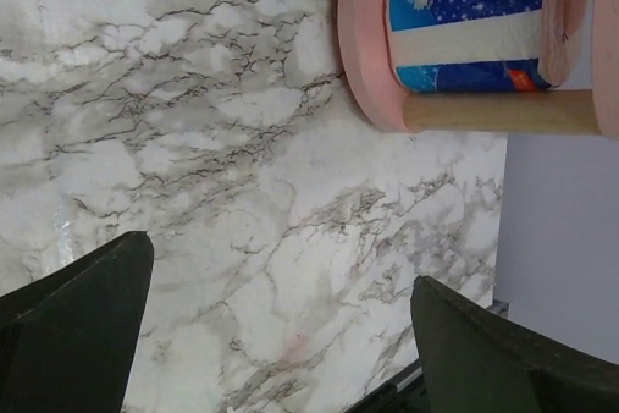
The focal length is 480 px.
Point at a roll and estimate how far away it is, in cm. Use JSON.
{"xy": [488, 16], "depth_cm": 30.6}
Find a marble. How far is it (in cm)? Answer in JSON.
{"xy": [109, 81], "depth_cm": 24.9}
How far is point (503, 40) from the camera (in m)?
0.308
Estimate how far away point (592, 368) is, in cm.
7.7
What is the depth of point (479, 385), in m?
0.096
